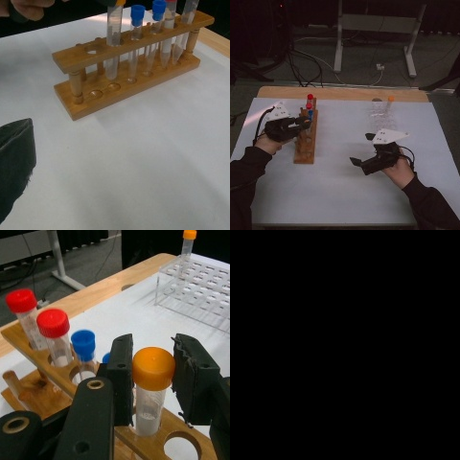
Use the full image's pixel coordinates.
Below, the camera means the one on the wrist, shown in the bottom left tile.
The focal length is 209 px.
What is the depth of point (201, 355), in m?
0.080
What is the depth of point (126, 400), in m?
0.079
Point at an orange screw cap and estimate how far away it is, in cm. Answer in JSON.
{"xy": [153, 367], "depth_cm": 8.8}
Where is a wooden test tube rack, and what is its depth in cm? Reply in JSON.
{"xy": [41, 390], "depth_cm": 23.7}
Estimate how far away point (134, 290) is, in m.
0.435
